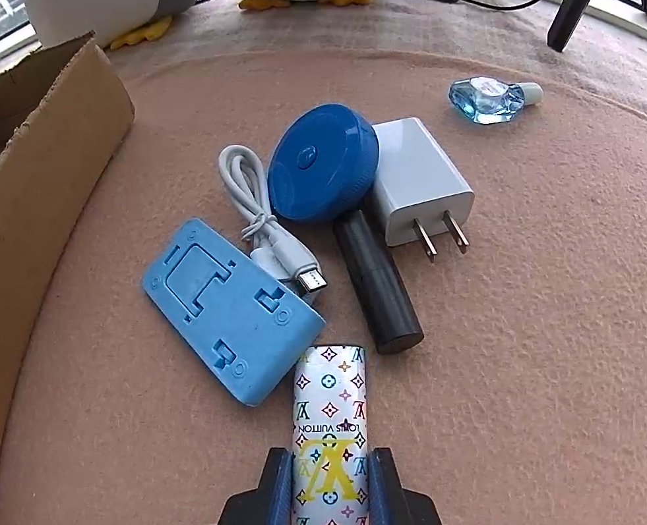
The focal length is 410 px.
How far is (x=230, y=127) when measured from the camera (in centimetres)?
20.3

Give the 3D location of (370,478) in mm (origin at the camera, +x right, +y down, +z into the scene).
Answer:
(13, 57, 97)

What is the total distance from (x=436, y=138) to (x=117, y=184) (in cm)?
16.1

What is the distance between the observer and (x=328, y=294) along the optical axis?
0.148 m

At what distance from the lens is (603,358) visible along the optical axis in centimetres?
12.5

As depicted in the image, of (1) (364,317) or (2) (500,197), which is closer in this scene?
(1) (364,317)

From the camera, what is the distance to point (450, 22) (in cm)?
25.6

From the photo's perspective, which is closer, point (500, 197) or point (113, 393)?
point (113, 393)

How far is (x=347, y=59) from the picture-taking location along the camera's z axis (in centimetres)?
22.7

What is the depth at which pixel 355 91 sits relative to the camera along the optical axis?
0.209 meters

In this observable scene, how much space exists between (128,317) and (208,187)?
0.069 meters

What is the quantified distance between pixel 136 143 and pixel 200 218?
0.268ft

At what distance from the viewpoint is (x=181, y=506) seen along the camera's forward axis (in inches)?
4.48

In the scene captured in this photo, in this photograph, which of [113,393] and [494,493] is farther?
[113,393]

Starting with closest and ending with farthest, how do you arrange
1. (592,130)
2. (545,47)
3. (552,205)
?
(552,205) → (592,130) → (545,47)

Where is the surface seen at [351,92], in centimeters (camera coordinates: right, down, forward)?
(1.4, -9.4, 20.8)

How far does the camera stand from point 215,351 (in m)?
0.125

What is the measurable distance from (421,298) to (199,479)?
10.1cm

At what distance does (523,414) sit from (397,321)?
55 mm

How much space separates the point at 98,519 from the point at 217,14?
0.363 metres

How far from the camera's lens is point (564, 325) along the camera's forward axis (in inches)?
5.25

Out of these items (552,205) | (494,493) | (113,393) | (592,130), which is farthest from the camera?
(592,130)

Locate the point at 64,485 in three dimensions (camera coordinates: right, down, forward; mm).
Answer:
(-105, 81, 120)
